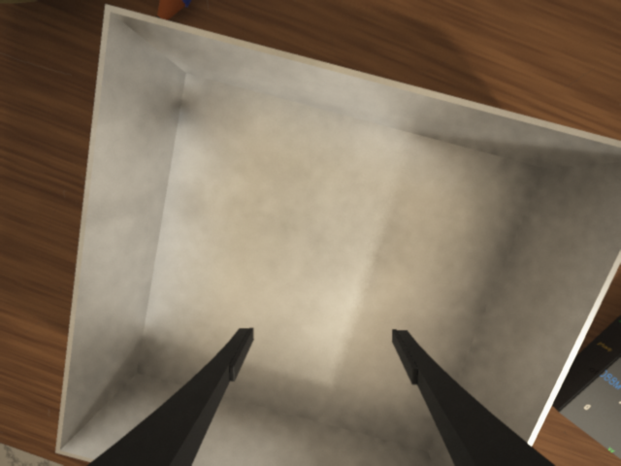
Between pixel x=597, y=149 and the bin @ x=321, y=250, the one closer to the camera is pixel x=597, y=149.
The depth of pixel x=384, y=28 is 20.2 centimetres.
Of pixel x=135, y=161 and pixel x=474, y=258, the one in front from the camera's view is pixel x=135, y=161.
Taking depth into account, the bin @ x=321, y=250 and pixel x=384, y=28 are 17.1 centimetres apart.
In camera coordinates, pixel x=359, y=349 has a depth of 24.3 centimetres.
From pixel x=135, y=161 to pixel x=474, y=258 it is 25.9 centimetres.
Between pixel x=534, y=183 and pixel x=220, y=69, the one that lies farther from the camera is pixel x=534, y=183.
